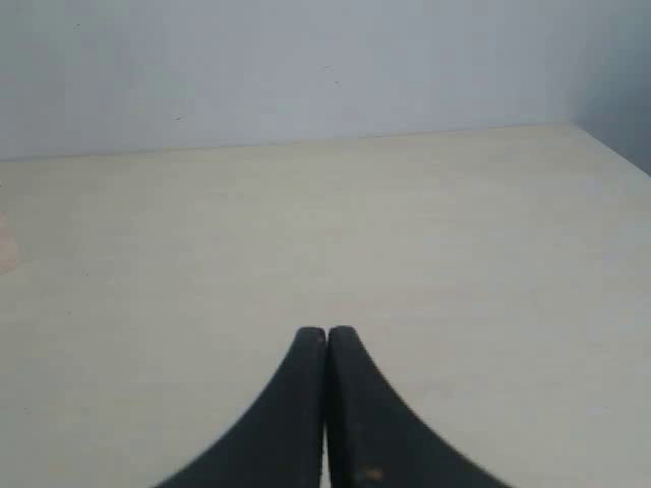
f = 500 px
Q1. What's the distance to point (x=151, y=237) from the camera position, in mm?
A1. 488 mm

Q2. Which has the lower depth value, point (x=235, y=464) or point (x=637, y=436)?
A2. point (x=235, y=464)

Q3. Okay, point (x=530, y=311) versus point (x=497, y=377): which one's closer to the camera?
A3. point (x=497, y=377)

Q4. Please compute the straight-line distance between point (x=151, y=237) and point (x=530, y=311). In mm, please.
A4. 344 mm

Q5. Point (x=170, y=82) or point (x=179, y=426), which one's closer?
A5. point (x=179, y=426)

